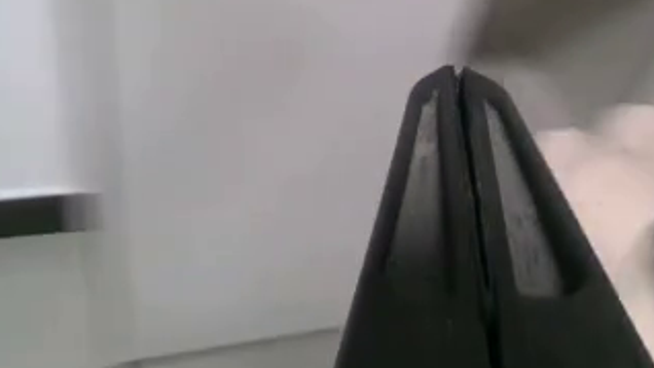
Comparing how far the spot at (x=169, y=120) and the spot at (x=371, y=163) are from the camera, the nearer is the spot at (x=169, y=120).
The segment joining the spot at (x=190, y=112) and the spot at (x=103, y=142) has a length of 5 cm.
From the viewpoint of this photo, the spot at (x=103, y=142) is 41 cm away.
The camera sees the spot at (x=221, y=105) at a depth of 42 cm.
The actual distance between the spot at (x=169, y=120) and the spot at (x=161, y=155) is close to 3 cm.
